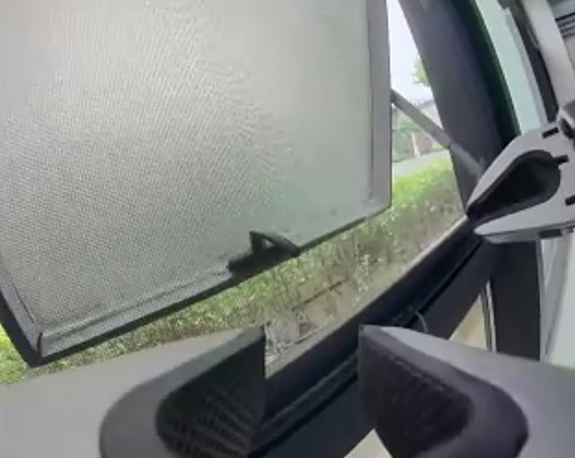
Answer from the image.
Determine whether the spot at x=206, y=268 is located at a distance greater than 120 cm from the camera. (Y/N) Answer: N
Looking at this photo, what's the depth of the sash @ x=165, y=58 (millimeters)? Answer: 347 mm
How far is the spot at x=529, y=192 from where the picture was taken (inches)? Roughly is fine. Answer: 8 in
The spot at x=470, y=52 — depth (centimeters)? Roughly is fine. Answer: 42 cm
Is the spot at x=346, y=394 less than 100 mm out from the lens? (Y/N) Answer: N
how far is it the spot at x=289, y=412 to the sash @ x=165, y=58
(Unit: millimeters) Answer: 446 mm
